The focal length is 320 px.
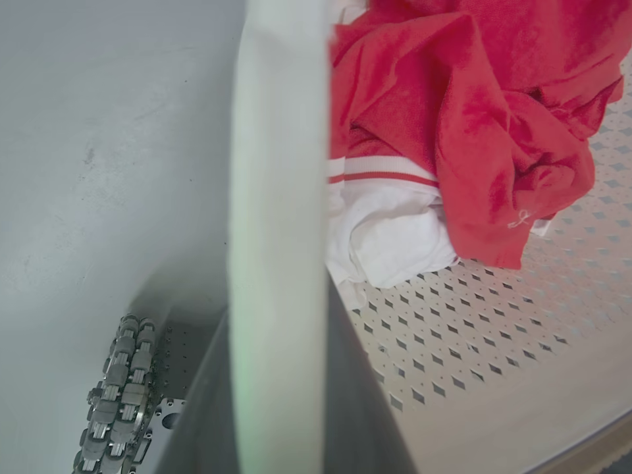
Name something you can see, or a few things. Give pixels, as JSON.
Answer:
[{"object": "white side handle", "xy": [276, 165]}]

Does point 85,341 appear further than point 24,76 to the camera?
Yes

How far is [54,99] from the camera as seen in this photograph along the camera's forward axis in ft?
1.074

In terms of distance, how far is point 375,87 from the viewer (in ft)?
0.563

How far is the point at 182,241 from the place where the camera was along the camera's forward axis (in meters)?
0.427

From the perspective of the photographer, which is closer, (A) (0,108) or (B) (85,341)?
(A) (0,108)

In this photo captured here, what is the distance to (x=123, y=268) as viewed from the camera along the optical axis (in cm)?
41.5

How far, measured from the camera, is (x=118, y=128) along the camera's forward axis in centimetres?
35.6

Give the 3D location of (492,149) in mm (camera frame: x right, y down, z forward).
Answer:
(98, -49, 183)

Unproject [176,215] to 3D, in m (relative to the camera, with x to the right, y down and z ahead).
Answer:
(-0.184, -0.028, 0.412)

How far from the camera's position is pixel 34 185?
34.9cm

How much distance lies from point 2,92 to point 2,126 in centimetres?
3.7

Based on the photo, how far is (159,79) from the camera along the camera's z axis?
351 mm

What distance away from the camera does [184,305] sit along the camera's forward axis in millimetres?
464

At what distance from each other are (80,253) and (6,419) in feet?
1.012

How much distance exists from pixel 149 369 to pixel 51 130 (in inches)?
11.35

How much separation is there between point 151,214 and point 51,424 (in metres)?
0.383
